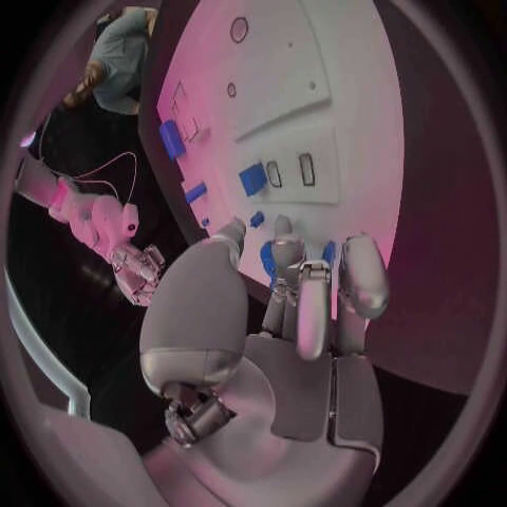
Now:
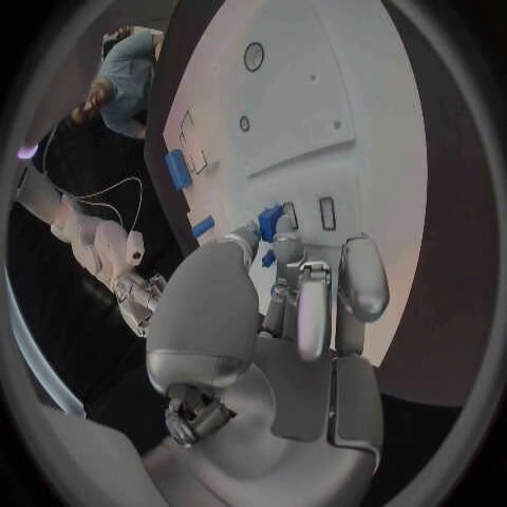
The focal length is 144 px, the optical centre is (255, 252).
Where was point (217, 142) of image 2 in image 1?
[207, 109]
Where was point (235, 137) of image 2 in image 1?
[223, 104]
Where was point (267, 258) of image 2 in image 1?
[256, 218]
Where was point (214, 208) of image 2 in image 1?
[206, 174]
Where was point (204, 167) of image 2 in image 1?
[196, 134]
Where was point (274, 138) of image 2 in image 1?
[257, 102]
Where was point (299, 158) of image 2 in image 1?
[281, 120]
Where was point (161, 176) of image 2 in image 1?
[155, 149]
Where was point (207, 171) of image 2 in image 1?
[199, 138]
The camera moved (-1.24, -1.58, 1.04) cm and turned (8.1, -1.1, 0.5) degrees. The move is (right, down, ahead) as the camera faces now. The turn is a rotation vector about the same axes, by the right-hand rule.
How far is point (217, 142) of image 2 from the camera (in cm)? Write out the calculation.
Match in image 1: (207, 109)
Lens distortion: too large to triangulate
Depth by eye ≈ 15.2 cm
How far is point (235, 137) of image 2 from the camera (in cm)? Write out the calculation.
Match in image 1: (223, 104)
Lens distortion: too large to triangulate
Depth by eye ≈ 12.8 cm
